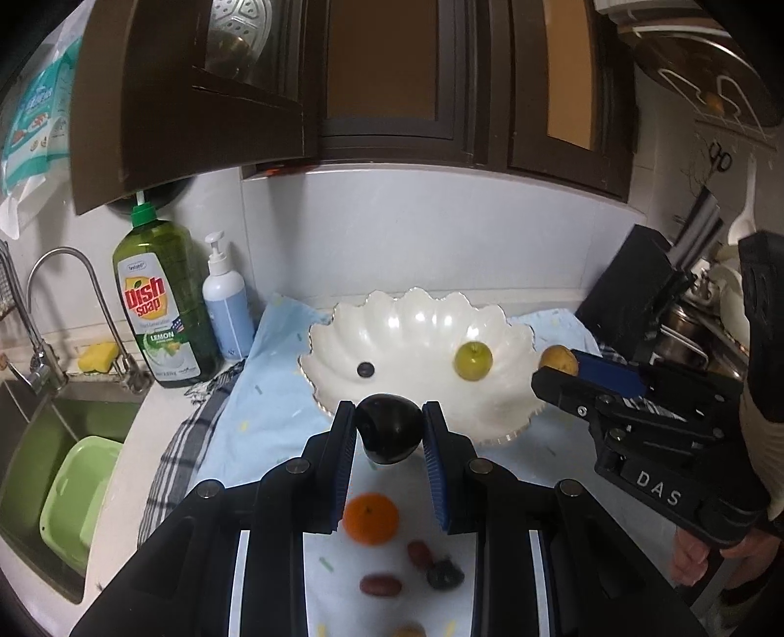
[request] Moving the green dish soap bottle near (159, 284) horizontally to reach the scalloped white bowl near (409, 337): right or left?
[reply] right
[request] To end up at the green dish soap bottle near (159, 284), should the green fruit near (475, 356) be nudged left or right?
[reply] left
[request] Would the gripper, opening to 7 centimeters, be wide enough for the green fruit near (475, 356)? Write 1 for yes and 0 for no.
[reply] 1
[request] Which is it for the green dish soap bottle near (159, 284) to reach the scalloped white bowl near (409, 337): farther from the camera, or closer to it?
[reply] farther
